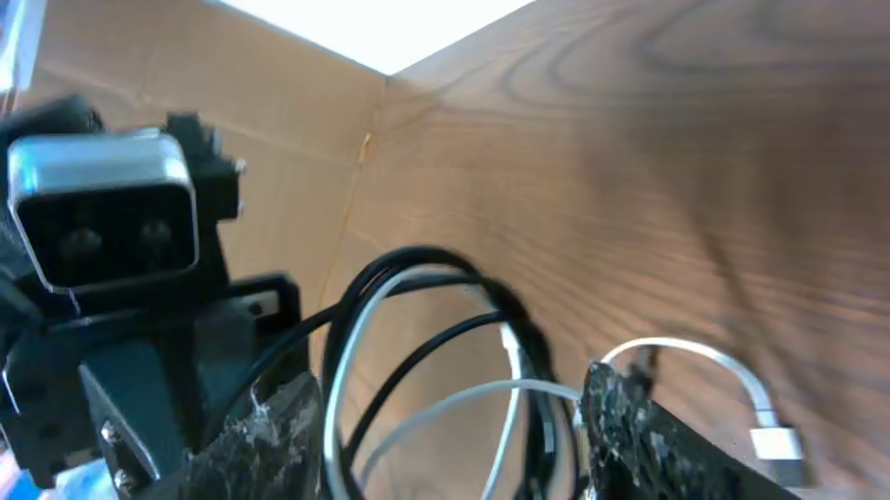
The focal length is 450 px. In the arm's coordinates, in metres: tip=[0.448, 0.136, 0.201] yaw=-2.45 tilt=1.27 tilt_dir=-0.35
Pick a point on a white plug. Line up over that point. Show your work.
White plug: at (776, 445)
Going straight down, the gripper lands at: (863, 468)
Error right in the image ≈ -0.029 m
Error up in the image ≈ 0.011 m
Image right, in the arm's axes = (cos(yaw), sin(yaw)) = (cos(-2.45), sin(-2.45)) = (-0.770, -0.638)
Image up, in the arm's axes = (-sin(yaw), cos(yaw)) = (0.638, -0.770)
Move = error right × image right + error up × image up = -0.029 × (-0.770, -0.638) + 0.011 × (0.638, -0.770) = (0.029, 0.010) m
Goal = tip + move = (0.448, 0.136) + (0.029, 0.010) = (0.477, 0.146) m
Distance to move = √(0.029² + 0.010²) = 0.031 m
Lined up before moving (within 0.02 m)? 0.031 ≥ 0.02, so no
